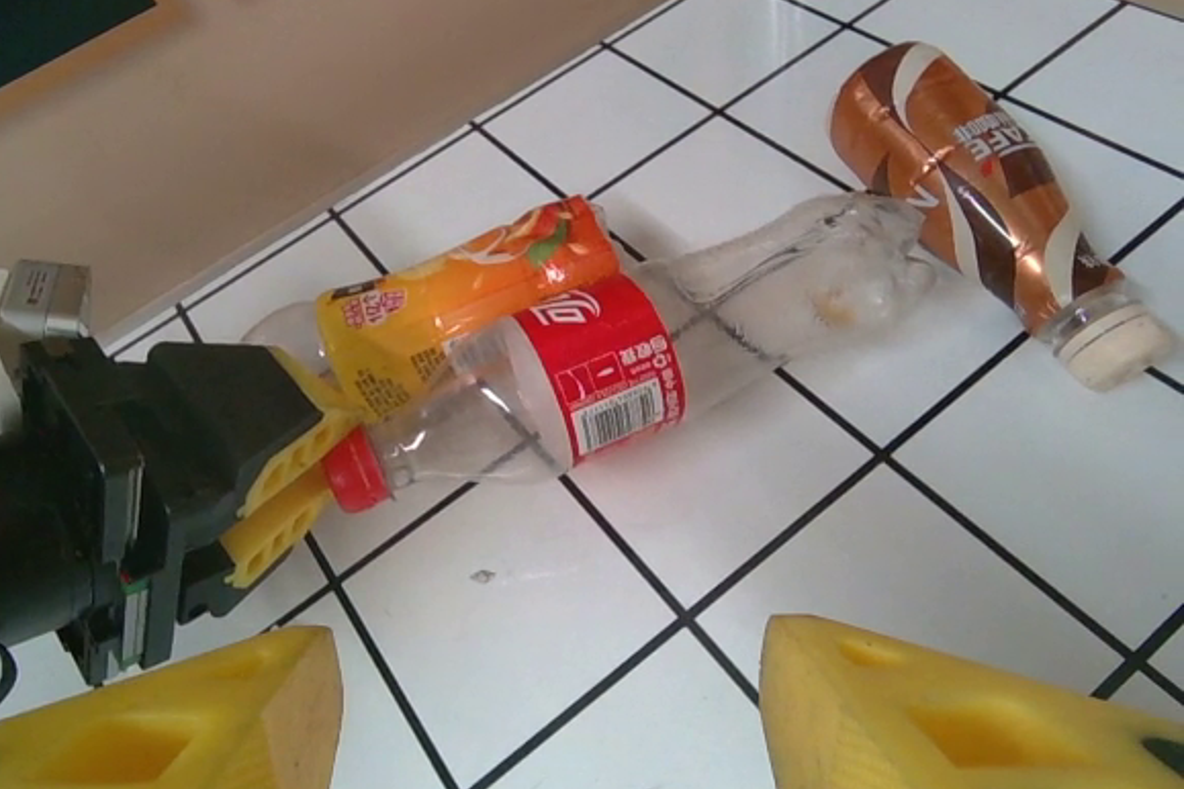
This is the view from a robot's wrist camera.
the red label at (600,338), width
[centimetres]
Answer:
It's about 4.4 cm across.
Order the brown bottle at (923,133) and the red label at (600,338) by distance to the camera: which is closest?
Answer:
Pretty sure it's the red label.
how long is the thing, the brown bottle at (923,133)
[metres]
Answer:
0.164 m, roughly.
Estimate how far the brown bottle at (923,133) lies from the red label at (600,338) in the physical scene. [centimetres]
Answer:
About 17.1 cm apart.
